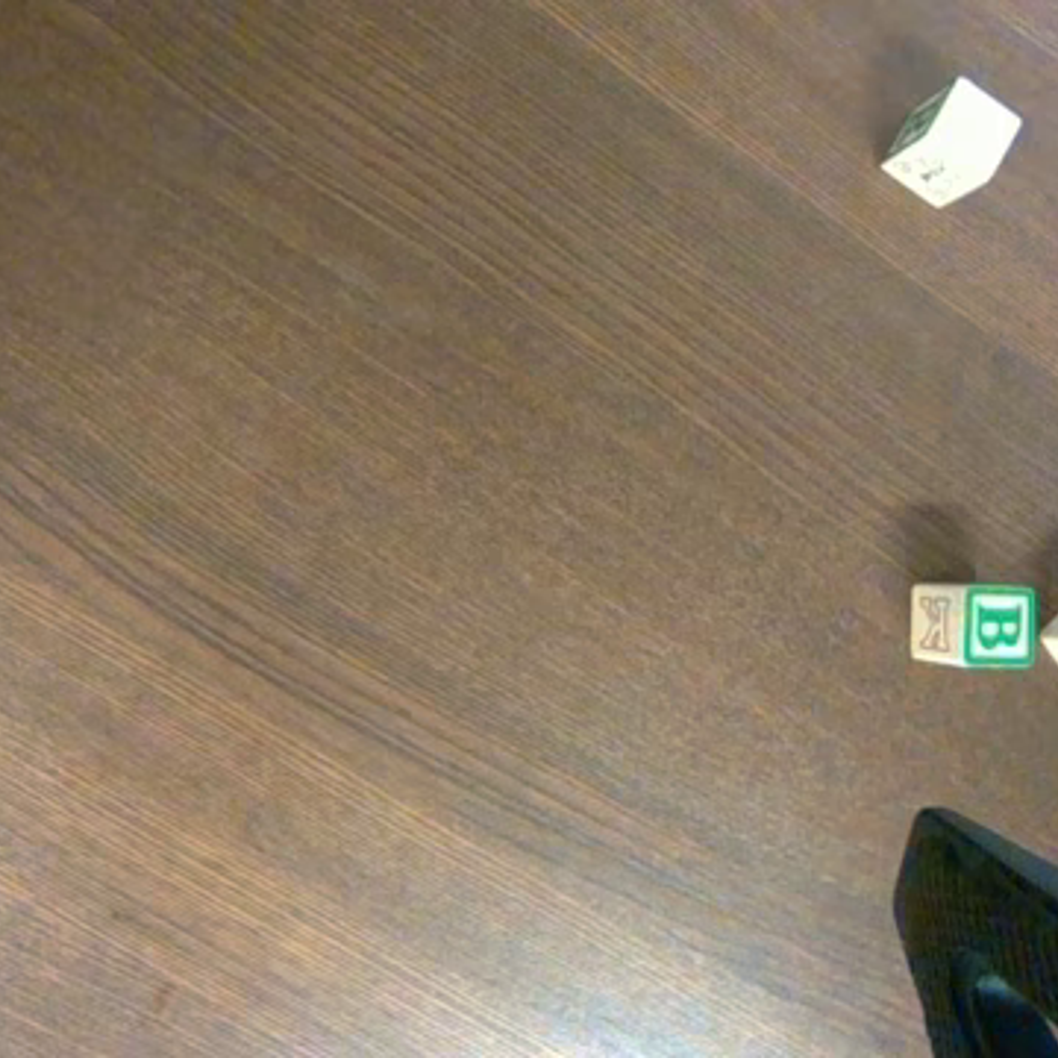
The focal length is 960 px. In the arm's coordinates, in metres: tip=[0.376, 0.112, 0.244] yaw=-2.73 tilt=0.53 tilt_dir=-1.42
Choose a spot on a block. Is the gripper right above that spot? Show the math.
Block: pixel (953, 142)
Going straight down, the gripper lands at: (329, 664)
Offset right in the image ~ 0.228 m
Offset up in the image ~ 0.196 m
Image right, in the arm's axes = (cos(yaw), sin(yaw)) = (cos(-2.73), sin(-2.73)) = (-0.916, -0.400)
Image up, in the arm's axes = (-sin(yaw), cos(yaw)) = (0.400, -0.916)
Move = offset right * image right + offset up * image up = 0.228 * (-0.916, -0.400) + 0.196 * (0.400, -0.916) = (-0.130, -0.271) m
Goal = tip + move = (0.376, 0.112) + (-0.130, -0.271) = (0.246, -0.159) m
Distance to move = sqrt((-0.130)**2 + (-0.271)**2) = 0.301 m
Lined up (within 0.02 m)? 0.301 >= 0.02, so no
